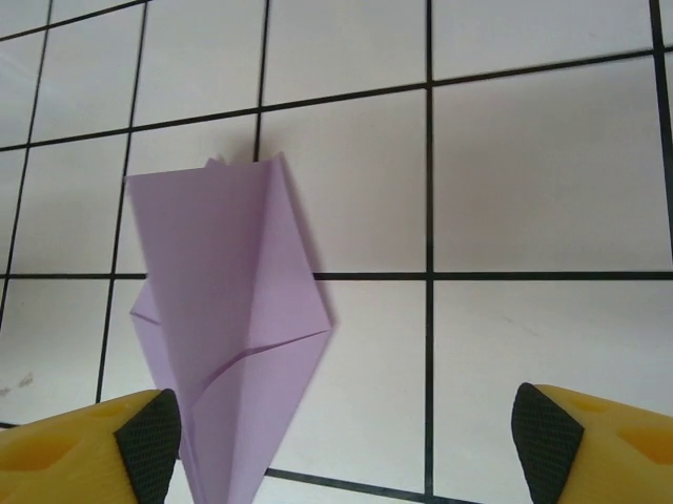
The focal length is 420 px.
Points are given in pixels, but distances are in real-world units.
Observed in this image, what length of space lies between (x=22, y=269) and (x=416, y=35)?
0.305 m

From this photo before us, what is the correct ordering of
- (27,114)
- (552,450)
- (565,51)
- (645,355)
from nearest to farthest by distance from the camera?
(552,450), (645,355), (565,51), (27,114)

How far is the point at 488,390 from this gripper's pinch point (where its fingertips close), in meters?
0.114

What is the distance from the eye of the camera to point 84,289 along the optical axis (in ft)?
0.887

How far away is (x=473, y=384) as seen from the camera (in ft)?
0.608

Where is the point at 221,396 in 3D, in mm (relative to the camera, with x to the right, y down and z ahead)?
(-60, 74, 218)

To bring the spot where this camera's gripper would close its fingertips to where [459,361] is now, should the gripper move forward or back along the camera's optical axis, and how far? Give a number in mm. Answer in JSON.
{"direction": "forward", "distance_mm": 96}

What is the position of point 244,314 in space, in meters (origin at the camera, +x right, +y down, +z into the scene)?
(-0.050, 0.032, 0.226)

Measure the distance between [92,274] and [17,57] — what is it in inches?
8.25

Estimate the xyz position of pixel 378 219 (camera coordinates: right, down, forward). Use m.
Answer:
(0.021, -0.019, 0.212)

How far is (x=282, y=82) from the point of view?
0.804 feet

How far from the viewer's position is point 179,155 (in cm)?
26.2

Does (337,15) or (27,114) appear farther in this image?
(27,114)

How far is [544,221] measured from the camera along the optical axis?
18.6 cm

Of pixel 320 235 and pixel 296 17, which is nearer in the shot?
pixel 320 235

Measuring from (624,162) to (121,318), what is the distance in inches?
11.10

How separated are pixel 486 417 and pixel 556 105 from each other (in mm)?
147

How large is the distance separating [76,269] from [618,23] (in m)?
0.337

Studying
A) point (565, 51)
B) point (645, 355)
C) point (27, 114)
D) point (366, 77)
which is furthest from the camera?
point (27, 114)

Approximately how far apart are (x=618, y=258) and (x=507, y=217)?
48 millimetres

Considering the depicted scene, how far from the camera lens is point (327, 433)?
0.203 m

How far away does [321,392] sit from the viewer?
208mm

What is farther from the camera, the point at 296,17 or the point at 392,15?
the point at 296,17

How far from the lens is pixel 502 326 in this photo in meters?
0.185

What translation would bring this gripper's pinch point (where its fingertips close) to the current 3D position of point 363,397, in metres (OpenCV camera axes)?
(0.011, 0.034, 0.107)

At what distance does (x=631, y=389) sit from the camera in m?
0.166

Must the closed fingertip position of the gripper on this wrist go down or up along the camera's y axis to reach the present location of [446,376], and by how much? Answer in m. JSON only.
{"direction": "down", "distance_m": 0.021}
